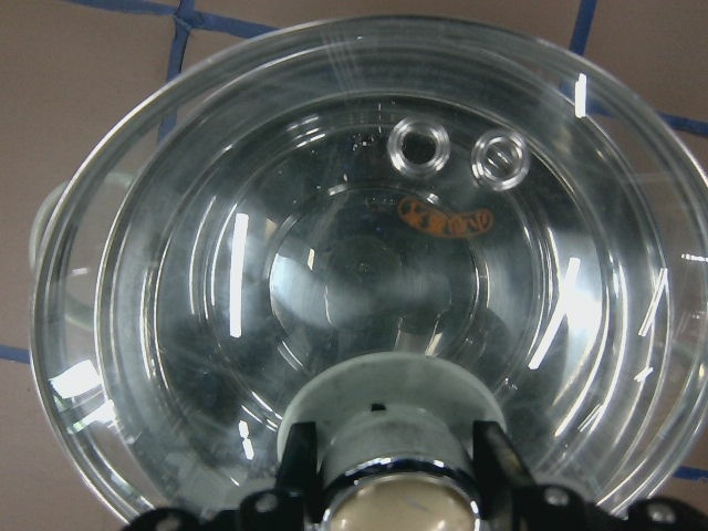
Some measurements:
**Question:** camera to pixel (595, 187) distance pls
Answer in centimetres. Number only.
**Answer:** 19.9

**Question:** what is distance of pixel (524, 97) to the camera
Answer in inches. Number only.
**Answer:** 7.6

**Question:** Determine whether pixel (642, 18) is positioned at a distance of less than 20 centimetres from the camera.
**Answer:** Nope.

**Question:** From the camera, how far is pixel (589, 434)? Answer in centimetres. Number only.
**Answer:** 21.2

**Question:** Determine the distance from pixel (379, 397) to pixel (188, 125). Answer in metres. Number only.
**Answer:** 0.118

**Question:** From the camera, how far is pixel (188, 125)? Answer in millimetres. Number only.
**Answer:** 187

